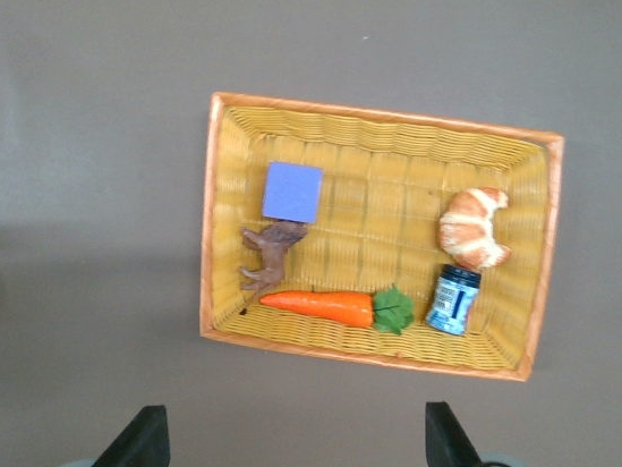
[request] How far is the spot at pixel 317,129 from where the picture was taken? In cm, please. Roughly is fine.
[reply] 52 centimeters.
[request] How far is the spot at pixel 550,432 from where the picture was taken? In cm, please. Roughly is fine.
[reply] 56 centimeters.
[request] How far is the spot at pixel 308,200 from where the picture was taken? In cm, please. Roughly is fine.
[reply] 50 centimeters.
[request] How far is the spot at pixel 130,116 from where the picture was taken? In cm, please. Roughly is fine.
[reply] 57 centimeters.
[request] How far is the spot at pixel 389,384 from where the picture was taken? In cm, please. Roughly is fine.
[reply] 57 centimeters.
